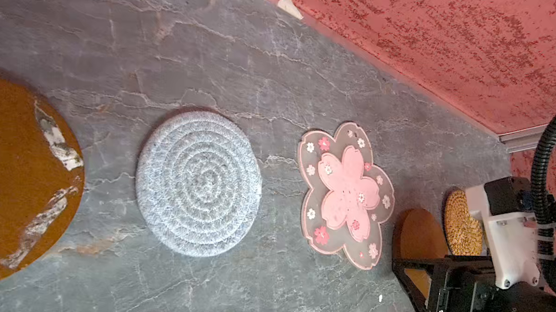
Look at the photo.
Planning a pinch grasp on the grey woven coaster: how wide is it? ~4.0 inches
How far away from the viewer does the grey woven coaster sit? ~9.7 inches
